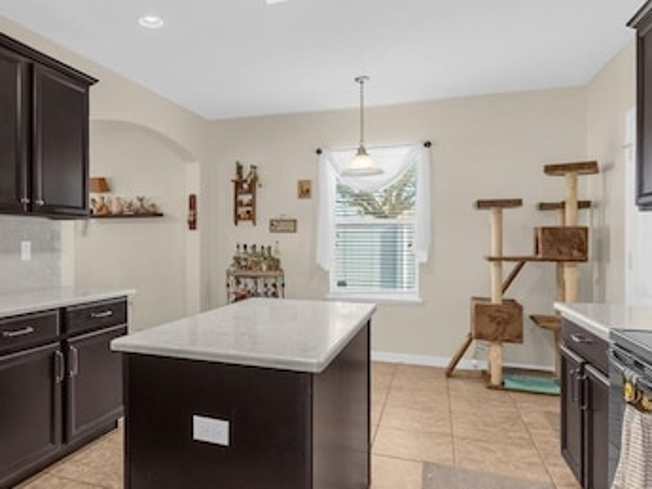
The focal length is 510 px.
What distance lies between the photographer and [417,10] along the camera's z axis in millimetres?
3451

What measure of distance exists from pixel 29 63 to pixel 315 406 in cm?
254

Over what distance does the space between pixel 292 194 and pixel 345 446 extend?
13.0ft

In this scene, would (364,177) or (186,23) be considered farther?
(364,177)

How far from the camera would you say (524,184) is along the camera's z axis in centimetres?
529

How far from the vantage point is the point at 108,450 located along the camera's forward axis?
2.84 metres

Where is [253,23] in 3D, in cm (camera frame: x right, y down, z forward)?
(-52, -147, 344)

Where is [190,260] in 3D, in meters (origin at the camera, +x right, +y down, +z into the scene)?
(-1.54, 0.18, 5.49)

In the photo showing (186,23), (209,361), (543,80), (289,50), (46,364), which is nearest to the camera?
(209,361)

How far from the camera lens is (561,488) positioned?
2851 millimetres

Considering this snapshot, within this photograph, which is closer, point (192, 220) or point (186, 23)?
point (186, 23)

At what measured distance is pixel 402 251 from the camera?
560 cm

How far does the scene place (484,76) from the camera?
485 centimetres

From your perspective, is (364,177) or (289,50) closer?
(289,50)

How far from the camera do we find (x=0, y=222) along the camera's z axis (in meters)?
2.90

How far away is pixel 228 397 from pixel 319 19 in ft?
9.12

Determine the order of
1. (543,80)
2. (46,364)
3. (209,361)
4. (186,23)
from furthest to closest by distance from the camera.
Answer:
(543,80)
(186,23)
(46,364)
(209,361)

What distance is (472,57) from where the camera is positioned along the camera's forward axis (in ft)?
14.4

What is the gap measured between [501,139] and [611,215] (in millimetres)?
1203

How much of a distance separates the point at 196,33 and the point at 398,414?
3095 millimetres

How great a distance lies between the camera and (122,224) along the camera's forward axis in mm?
5831

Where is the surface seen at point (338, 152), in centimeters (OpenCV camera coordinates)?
(7, -97, 562)

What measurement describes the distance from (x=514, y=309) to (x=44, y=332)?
365 centimetres
